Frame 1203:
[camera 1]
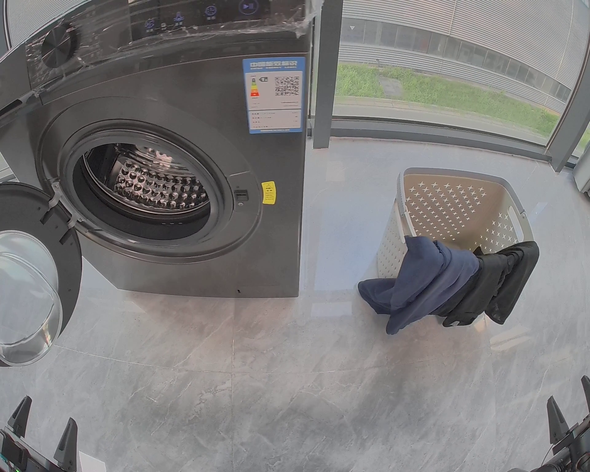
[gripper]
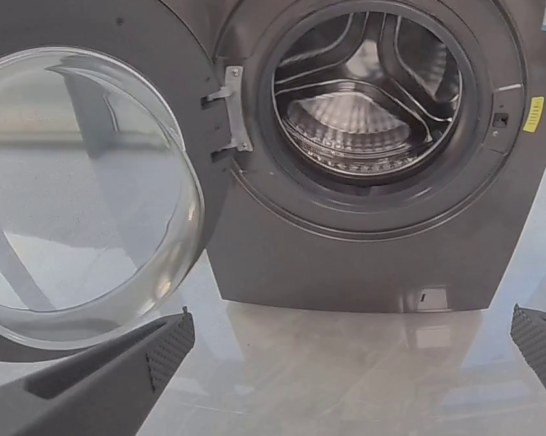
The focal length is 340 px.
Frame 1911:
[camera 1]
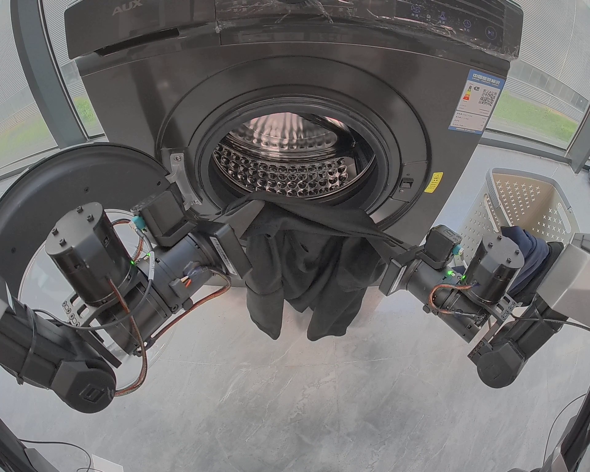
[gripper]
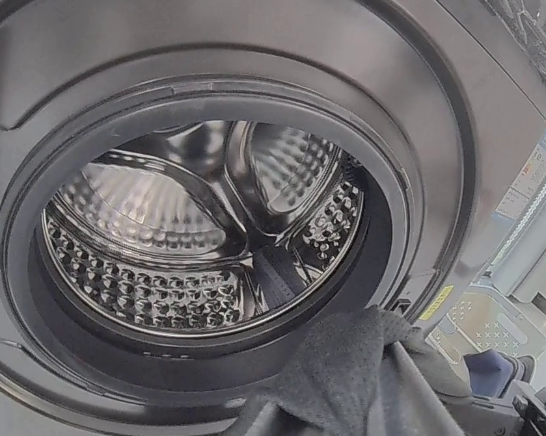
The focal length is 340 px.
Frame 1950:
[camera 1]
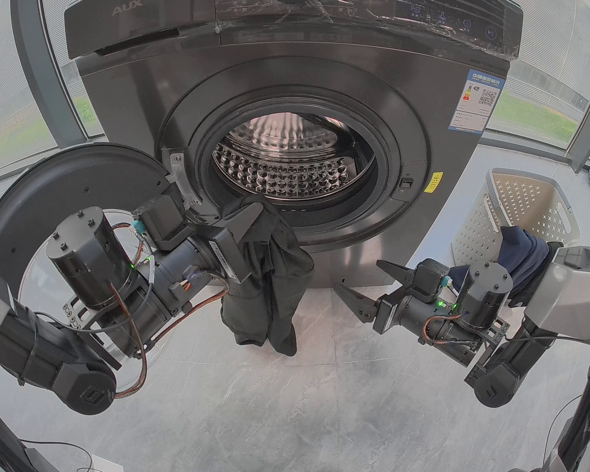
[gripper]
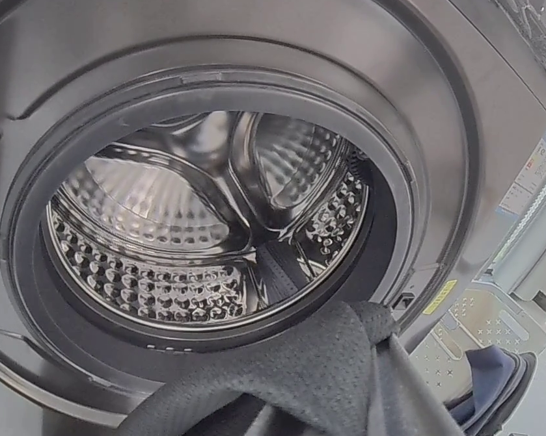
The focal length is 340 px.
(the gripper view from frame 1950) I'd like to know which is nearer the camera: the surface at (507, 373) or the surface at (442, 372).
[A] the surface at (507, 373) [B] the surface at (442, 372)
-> [A] the surface at (507, 373)
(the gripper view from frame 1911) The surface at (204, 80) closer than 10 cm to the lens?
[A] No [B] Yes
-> [A] No
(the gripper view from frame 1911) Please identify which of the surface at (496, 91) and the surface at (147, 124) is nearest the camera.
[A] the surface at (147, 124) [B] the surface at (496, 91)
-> [A] the surface at (147, 124)
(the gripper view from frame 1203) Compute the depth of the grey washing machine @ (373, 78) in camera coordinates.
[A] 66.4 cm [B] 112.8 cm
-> [A] 66.4 cm
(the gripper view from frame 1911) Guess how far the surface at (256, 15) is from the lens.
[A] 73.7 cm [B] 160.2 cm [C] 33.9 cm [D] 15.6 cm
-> [D] 15.6 cm
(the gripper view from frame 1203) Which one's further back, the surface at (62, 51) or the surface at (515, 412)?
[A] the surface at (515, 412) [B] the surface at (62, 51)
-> [A] the surface at (515, 412)
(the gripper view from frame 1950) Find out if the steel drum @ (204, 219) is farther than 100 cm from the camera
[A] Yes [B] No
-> [B] No
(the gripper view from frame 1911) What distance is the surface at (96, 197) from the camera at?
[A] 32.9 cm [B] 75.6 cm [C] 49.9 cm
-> [C] 49.9 cm
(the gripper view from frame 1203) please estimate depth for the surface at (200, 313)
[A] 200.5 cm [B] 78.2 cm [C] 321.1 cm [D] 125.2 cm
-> [B] 78.2 cm
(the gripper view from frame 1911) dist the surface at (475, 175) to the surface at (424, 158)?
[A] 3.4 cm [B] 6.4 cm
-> [B] 6.4 cm
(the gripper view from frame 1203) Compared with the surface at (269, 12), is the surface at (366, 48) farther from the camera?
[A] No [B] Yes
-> [B] Yes
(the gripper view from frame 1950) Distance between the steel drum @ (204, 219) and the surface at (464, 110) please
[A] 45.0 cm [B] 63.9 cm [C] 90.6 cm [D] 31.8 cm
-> [A] 45.0 cm
